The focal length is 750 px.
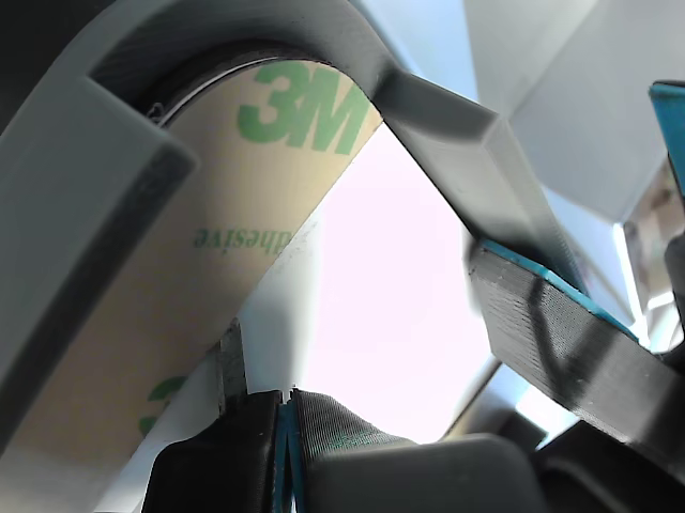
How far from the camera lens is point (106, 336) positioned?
9.4 cm

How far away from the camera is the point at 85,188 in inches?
2.82

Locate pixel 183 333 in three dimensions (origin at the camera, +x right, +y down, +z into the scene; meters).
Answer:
(-0.025, 0.009, 0.106)

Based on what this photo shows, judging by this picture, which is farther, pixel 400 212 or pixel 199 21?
pixel 400 212

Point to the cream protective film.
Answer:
(204, 258)

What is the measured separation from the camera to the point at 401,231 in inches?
5.28

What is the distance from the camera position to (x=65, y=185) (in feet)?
0.241

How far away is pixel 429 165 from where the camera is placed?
127 mm

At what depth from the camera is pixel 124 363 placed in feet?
0.327

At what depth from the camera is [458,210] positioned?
14.5cm

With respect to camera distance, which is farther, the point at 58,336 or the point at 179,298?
the point at 179,298

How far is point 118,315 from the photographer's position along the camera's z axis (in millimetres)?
94

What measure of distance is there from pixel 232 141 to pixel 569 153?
0.256 meters

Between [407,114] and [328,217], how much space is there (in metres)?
0.021

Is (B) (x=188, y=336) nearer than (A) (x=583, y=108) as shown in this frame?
Yes

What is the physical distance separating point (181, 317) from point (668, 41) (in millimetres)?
307

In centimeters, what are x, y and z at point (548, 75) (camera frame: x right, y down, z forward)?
(9.5, -9.7, 34.0)
